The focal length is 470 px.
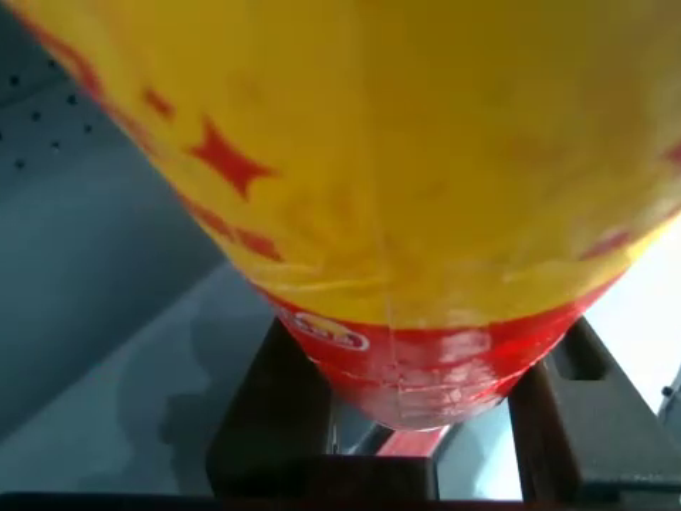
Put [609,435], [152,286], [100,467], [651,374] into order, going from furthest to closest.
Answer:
1. [651,374]
2. [152,286]
3. [100,467]
4. [609,435]

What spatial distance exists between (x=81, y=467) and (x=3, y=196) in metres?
0.191

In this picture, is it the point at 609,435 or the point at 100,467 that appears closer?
the point at 609,435

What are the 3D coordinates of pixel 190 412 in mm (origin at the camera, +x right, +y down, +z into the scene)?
(-74, 78, 236)

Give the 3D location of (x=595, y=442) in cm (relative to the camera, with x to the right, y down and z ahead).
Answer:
(3.7, 2.7, 6.4)

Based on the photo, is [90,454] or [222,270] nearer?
[90,454]

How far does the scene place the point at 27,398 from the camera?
23.8cm

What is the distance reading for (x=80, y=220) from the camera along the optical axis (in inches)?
12.03

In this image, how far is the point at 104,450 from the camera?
0.225 m

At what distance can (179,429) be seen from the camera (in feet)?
0.760

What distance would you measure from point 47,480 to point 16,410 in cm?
4.0

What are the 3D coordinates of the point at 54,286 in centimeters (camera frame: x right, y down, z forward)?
(-16.2, 1.8, 27.6)

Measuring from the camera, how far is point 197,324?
10.41 inches

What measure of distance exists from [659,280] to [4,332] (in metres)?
0.490

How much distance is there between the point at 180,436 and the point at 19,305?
4.80 inches

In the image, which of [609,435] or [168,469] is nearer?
[609,435]

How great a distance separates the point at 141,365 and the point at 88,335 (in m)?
0.035

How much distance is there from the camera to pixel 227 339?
0.852 ft

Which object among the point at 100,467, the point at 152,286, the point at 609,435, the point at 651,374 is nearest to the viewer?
the point at 609,435

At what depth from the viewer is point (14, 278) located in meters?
0.278

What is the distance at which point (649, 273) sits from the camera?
40.3 centimetres

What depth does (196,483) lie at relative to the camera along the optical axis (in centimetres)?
21.8

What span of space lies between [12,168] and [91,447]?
0.201 metres
